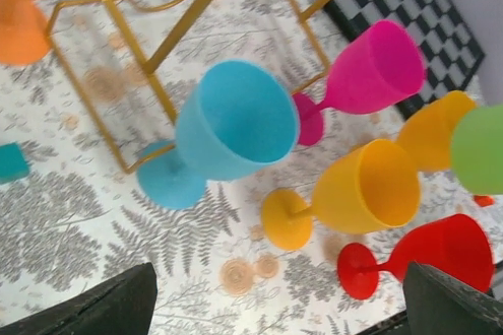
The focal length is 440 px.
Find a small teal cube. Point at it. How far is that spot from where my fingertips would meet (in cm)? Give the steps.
Where the fingertips would meet: at (281, 274), depth: about 14.9 cm
Small teal cube: at (5, 160), depth: about 35.0 cm
Ahead = object depth - fingertip depth = 35.0 - 14.9 = 20.1 cm
Right of the fingertips: about -22.6 cm
Down from the fingertips: about -6.6 cm
Distance = sqrt(ahead^2 + right^2 + down^2) = sqrt(20.1^2 + (-22.6)^2 + (-6.6)^2) = 31.0 cm
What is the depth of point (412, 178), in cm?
42.3
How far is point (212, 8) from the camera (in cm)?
53.1
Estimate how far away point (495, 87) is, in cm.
86.7
